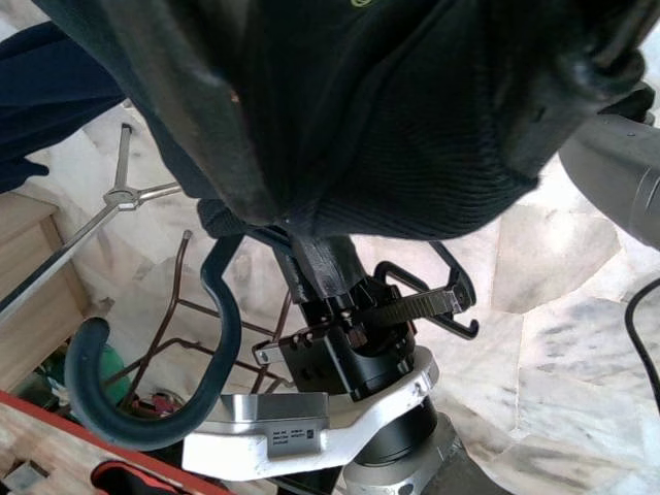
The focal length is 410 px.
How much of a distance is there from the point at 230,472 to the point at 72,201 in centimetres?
157.6

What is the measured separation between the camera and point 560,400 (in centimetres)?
124.6

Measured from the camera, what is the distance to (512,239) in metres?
1.005

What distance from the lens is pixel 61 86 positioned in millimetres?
515

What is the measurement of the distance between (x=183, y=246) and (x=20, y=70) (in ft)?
2.770

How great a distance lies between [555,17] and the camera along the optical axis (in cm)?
8.0

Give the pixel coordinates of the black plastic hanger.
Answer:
(153, 432)

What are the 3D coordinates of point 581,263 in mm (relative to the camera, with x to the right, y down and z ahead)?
(597, 25, 983)

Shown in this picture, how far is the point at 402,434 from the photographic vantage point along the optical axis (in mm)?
196

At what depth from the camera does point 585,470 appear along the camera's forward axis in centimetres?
139.6

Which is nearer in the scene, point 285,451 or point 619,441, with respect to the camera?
point 285,451

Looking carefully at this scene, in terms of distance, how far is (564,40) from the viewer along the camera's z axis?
3.18 inches

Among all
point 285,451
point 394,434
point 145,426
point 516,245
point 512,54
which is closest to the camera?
point 512,54

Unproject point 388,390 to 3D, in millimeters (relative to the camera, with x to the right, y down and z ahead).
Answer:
(26, 63, 190)

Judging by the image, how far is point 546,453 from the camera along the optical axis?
141.6 centimetres

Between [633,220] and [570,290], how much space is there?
0.825 metres

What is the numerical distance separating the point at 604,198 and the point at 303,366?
28.4 centimetres

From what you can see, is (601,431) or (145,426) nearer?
(145,426)
